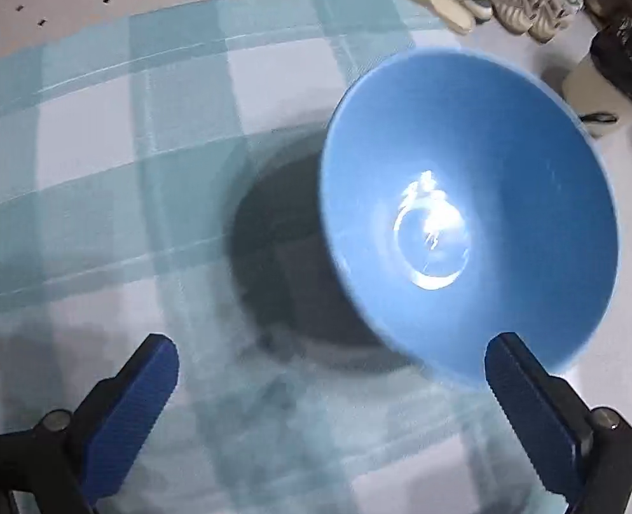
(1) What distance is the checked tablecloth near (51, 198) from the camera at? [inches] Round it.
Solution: 8 inches
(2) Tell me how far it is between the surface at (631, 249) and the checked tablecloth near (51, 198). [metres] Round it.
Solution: 1.21 metres
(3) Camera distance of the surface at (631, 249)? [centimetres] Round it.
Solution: 82 centimetres
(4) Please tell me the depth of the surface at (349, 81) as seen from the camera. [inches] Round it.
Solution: 10 inches
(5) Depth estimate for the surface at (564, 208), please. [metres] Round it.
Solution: 0.19 metres
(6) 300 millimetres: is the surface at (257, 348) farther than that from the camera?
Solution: no
